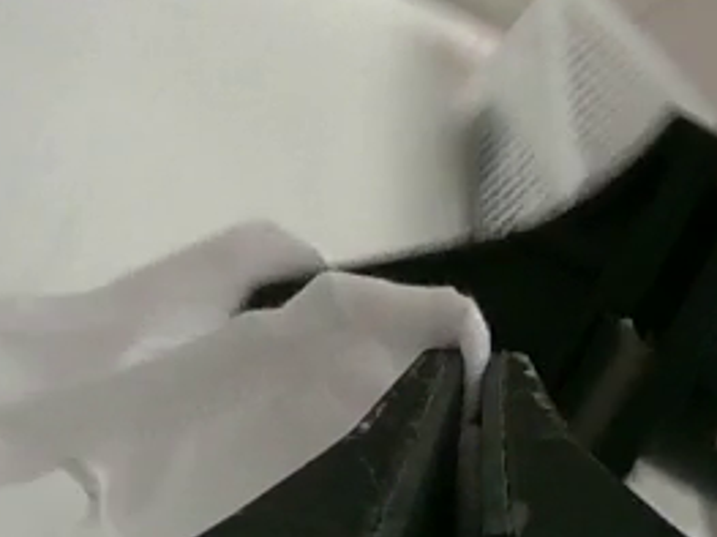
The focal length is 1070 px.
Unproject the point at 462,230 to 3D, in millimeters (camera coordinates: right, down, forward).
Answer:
(69, -25, 693)

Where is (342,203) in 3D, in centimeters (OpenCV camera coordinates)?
(-0.7, -3.7, 61.1)

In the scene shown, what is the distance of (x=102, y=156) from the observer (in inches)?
19.45

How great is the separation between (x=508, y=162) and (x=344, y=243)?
0.15 metres

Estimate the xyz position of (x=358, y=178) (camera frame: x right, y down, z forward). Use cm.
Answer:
(0.2, -5.3, 63.2)

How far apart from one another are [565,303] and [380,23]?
511 millimetres

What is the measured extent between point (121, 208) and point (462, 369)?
36.5cm

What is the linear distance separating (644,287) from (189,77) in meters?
0.38

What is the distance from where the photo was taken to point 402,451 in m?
0.10

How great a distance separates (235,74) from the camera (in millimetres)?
586

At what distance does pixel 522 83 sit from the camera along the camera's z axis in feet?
2.30

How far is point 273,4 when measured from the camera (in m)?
0.64

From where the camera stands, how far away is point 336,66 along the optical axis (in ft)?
2.18

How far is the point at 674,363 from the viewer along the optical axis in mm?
224

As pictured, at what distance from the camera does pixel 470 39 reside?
81.4cm

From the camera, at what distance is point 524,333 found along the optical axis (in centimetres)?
24.7
